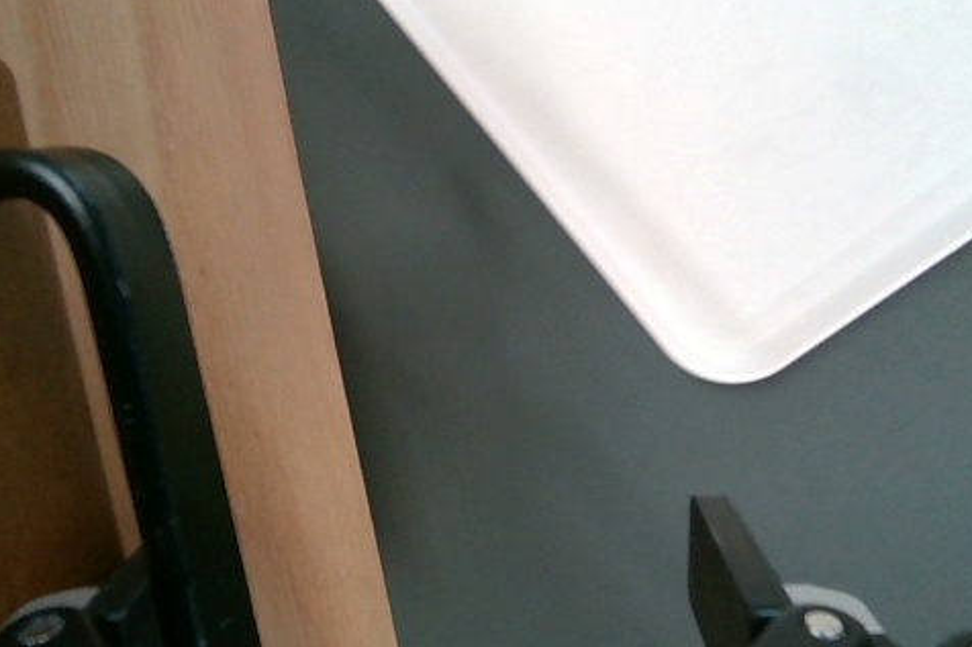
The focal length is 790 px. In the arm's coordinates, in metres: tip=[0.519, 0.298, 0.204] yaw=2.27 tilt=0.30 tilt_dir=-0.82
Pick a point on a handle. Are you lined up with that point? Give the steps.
Handle: pixel (107, 217)
Going straight down, the gripper lands at: (622, 289)
Offset right in the picture ≈ -0.033 m
Offset up in the picture ≈ 0.063 m
Picture right, in the arm's axes = (cos(yaw), sin(yaw)) = (cos(2.27), sin(2.27)) = (-0.644, 0.765)
Picture up, in the arm's axes = (-sin(yaw), cos(yaw)) = (-0.765, -0.644)
Move = offset right × picture right + offset up × picture up = -0.033 × (-0.644, 0.765) + 0.063 × (-0.765, -0.644) = (-0.027, -0.066) m
Goal = tip + move = (0.519, 0.298) + (-0.027, -0.066) = (0.492, 0.232) m
Distance to move = √((-0.027)² + (-0.066)²) = 0.071 m
Lined up (within 0.02 m)? 0.071 ≥ 0.02, so no
